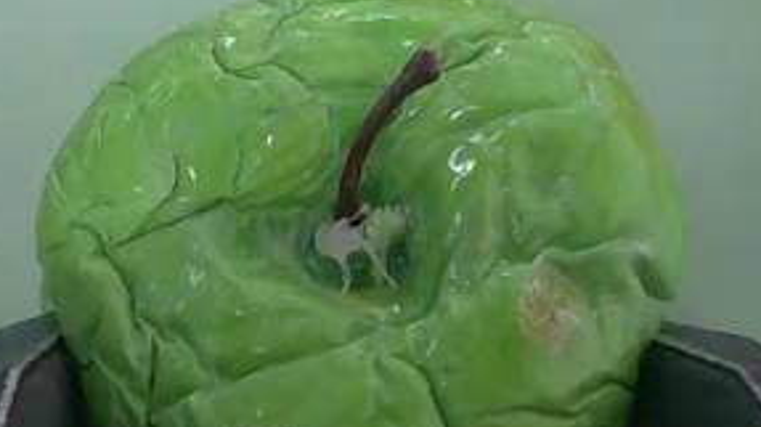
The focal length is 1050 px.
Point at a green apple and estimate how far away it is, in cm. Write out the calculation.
Location: (359, 311)
Endpoints: (81, 380), (683, 268)
Apparent size = √((683 − 81)² + (380 − 268)²) = 612 px
True size ≈ 5.2 cm
Distance = focal length × true size ÷ apparent size = 1050 × 5.2 ÷ 612 = 8.9 cm
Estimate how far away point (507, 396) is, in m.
0.08
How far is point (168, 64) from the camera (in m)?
0.10
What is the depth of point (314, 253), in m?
0.09
